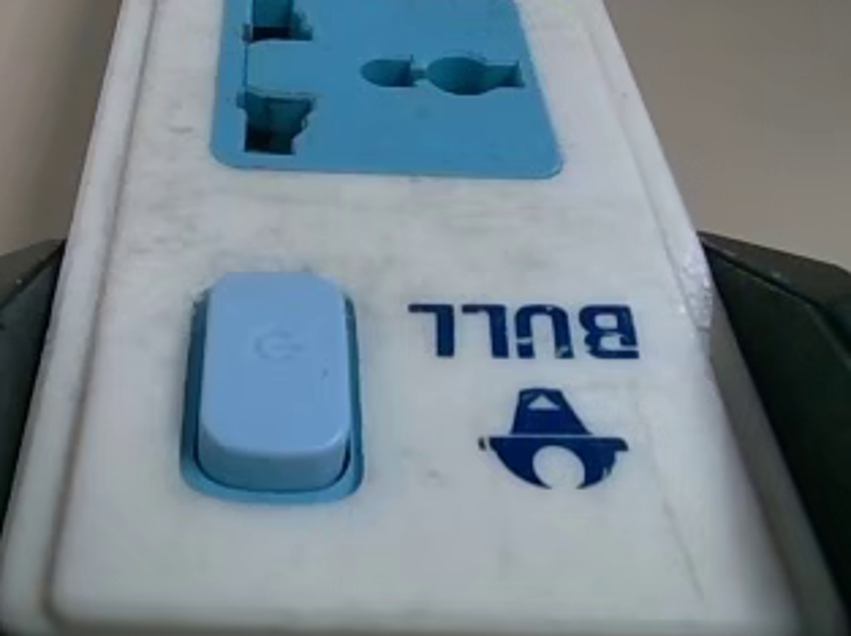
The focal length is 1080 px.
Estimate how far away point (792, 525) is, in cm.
7.2
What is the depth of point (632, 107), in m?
0.108
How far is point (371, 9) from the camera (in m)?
0.118
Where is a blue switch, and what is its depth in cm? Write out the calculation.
Location: (273, 409)
Endpoints: (191, 385), (354, 385)
Size in pixels = 354 - 191 = 163 px
Physical size ≈ 1.1 cm
Distance from the camera = focal length × physical size / size in pixels = 1080 × 1.1 / 163 = 7.3 cm
